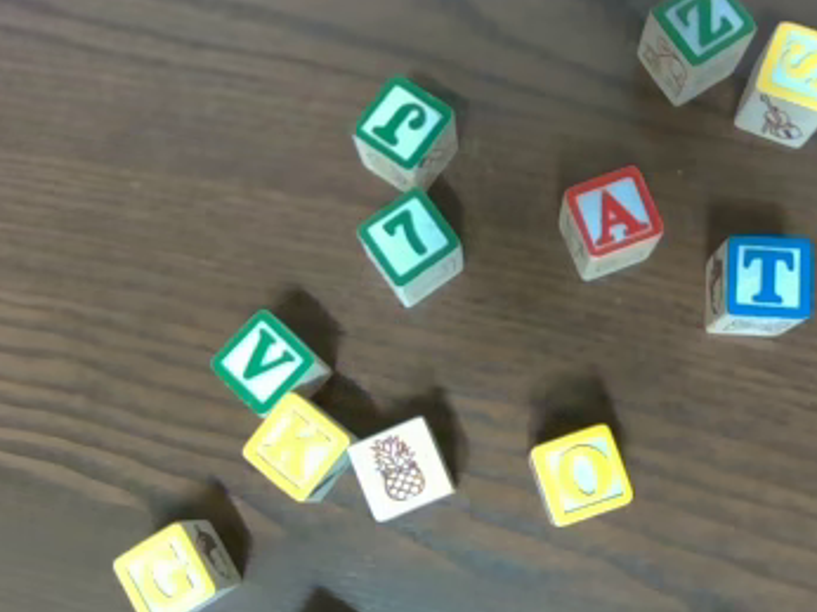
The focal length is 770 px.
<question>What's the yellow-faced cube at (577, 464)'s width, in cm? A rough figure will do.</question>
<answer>The real width of the yellow-faced cube at (577, 464) is roughly 3 cm.</answer>
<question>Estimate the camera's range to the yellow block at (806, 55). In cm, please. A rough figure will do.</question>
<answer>From the viewpoint of this photo, the yellow block at (806, 55) is 29 cm away.</answer>
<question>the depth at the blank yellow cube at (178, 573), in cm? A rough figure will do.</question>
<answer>The blank yellow cube at (178, 573) has a depth from the camera of 28 cm.</answer>
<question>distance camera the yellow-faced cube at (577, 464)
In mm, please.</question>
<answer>The distance between the lens and the yellow-faced cube at (577, 464) is 275 mm.</answer>
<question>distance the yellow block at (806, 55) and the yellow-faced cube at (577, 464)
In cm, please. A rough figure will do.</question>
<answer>The distance separating the yellow block at (806, 55) and the yellow-faced cube at (577, 464) is roughly 18 cm.</answer>
